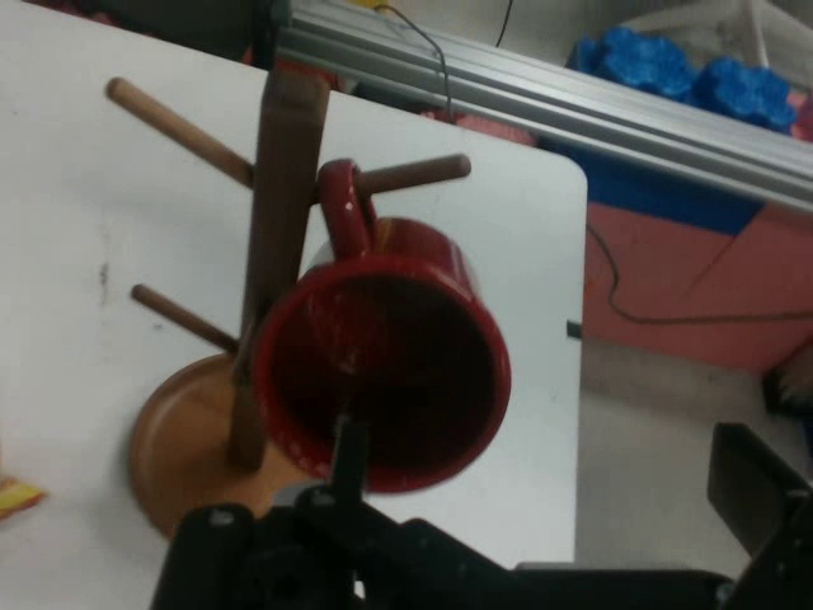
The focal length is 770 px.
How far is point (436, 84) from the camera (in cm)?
93.2
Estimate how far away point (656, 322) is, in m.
1.314
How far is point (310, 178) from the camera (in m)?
0.288
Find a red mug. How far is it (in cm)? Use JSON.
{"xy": [385, 339], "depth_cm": 37.4}
